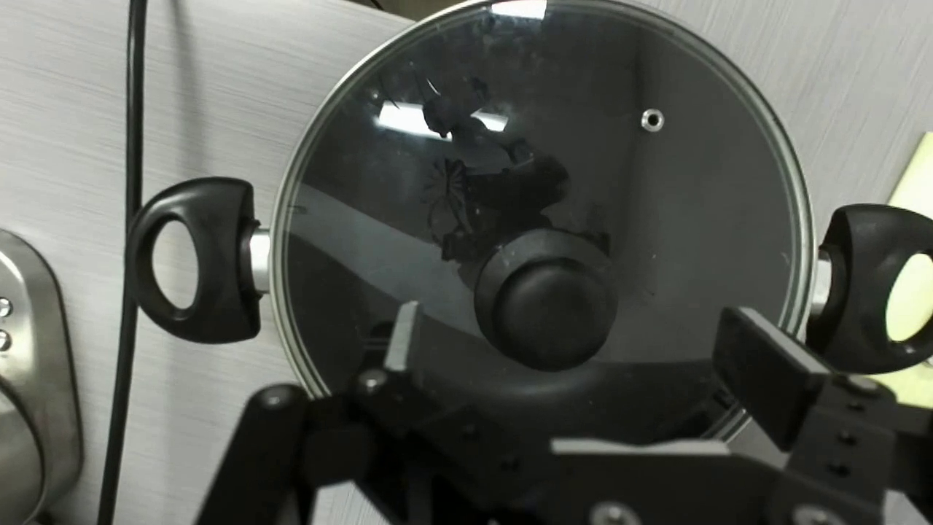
What's the black knob at pixel (545, 301)'s width (meters)?
=> Approx. 0.055m
